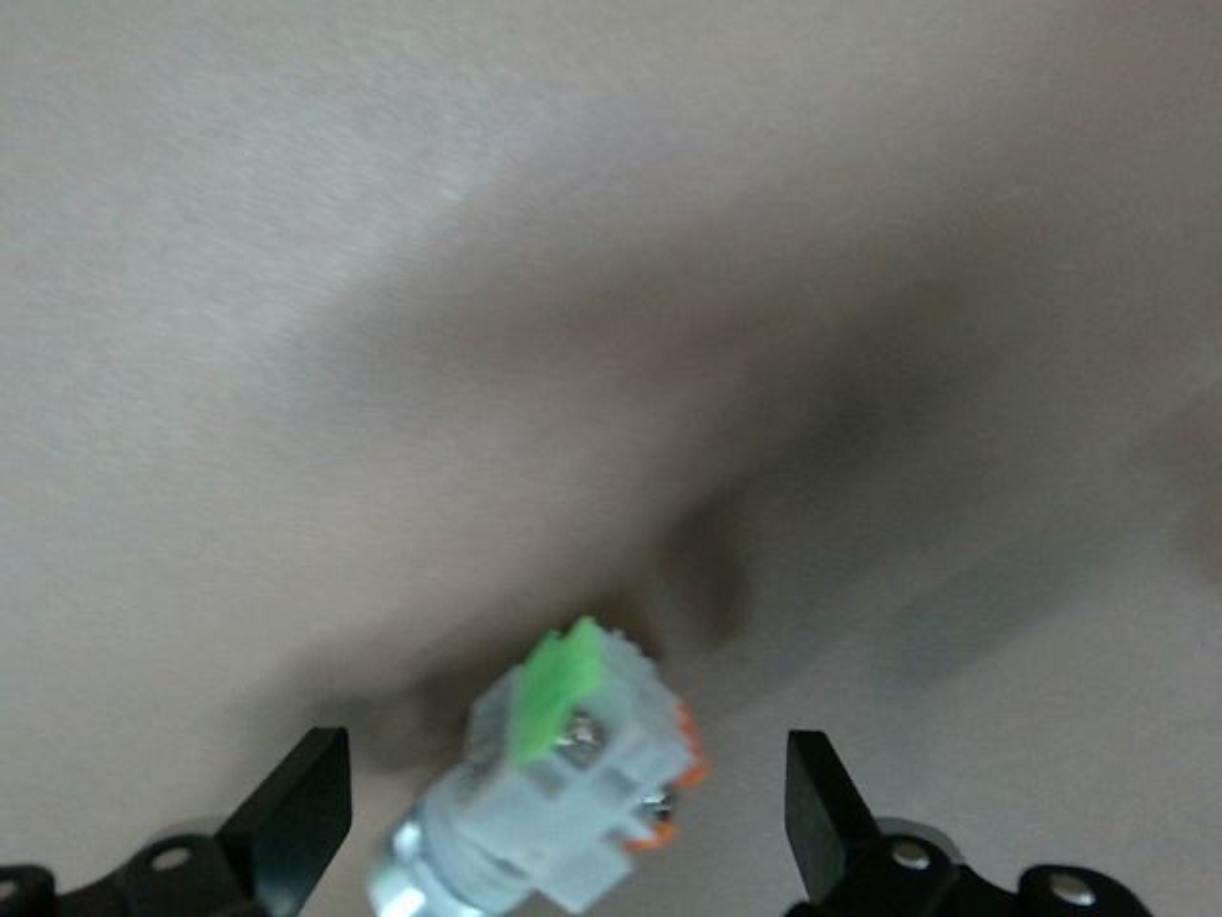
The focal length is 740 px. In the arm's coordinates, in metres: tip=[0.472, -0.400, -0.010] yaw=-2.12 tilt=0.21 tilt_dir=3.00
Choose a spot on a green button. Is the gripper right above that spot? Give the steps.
Green button: pixel (552, 782)
Going straight down, the gripper lands at: (570, 746)
Gap right in the picture: about -0.004 m
Gap up in the picture: about 0.020 m (as if seen from straight overhead; perspective puts the point's pixel below the landing spot)
Picture right, in the arm's axes = (cos(yaw), sin(yaw)) = (cos(-2.12), sin(-2.12)) = (-0.522, -0.853)
Picture up, in the arm's axes = (-sin(yaw), cos(yaw)) = (0.853, -0.522)
Move = gap right * picture right + gap up * picture up = -0.004 * (-0.522, -0.853) + 0.020 * (0.853, -0.522) = (0.019, -0.007) m
Target = tip + move = (0.472, -0.400) + (0.019, -0.007) = (0.491, -0.407) m
Length of the move = sqrt(0.019^2 + (-0.007)^2) = 0.02025 m
Lined up (within 0.02 m)? 0.02025 >= 0.02, so no
